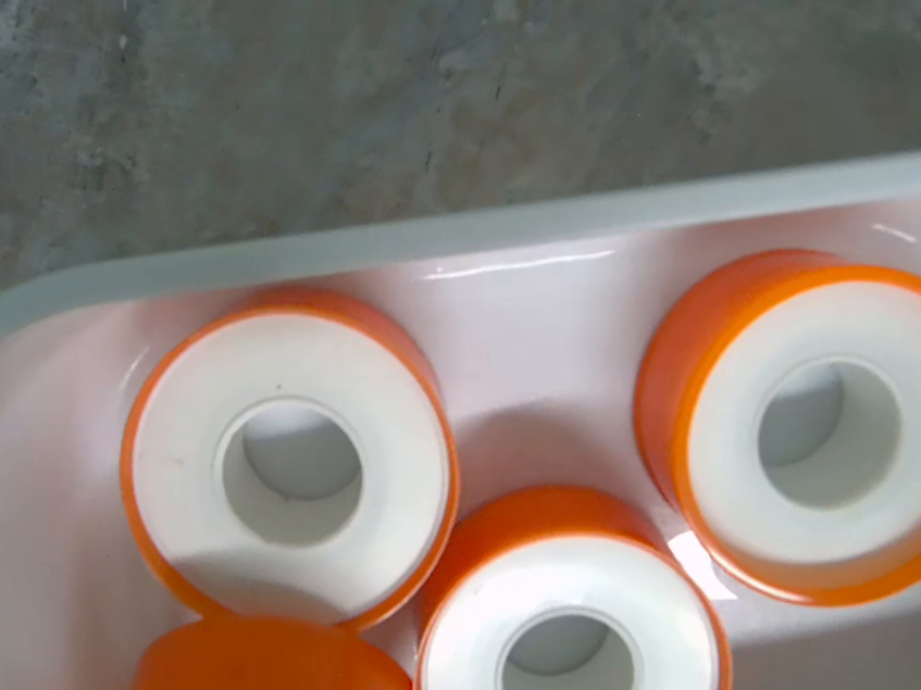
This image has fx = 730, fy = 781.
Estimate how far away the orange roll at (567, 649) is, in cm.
17.0
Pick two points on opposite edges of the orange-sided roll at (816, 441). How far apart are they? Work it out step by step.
Actual size ≈ 7.0 cm
Opposite edges: (780, 596), (859, 265)
Apparent size = √((859 − 780)² + (596 − 265)²) = 340 px
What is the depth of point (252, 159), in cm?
17.4
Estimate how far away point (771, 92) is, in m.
0.17
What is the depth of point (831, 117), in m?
0.17
